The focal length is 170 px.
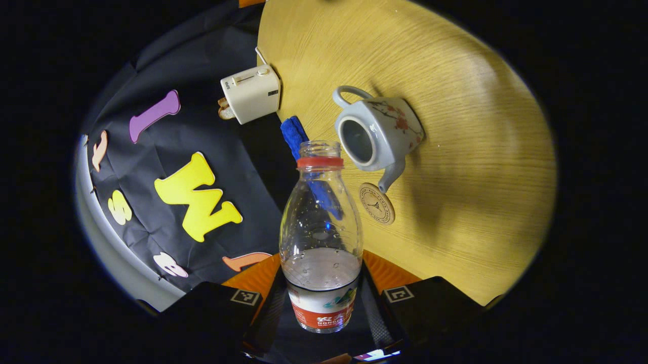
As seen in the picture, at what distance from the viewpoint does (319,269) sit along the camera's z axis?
0.285 feet

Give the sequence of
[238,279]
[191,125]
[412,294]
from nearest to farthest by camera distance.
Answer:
[412,294] → [238,279] → [191,125]

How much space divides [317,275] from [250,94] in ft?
1.389

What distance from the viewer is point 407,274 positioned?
84 mm

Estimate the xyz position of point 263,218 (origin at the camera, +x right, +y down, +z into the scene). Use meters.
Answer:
(-0.229, 0.145, 0.583)

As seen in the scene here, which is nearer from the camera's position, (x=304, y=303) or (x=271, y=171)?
(x=304, y=303)

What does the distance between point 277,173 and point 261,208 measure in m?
0.161

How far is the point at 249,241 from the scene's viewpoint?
1.925ft

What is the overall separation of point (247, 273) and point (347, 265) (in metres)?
0.071

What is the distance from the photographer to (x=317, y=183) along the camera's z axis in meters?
0.095

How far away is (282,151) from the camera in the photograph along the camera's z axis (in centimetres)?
57.3

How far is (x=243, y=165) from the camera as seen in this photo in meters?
0.529

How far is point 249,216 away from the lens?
566mm

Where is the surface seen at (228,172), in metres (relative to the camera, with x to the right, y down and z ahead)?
(-0.342, -0.055, 0.516)

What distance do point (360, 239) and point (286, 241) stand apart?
0.159 ft

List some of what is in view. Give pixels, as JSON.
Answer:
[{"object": "wooden table", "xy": [471, 151]}]

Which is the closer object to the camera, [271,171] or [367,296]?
[367,296]

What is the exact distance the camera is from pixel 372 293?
0.070m
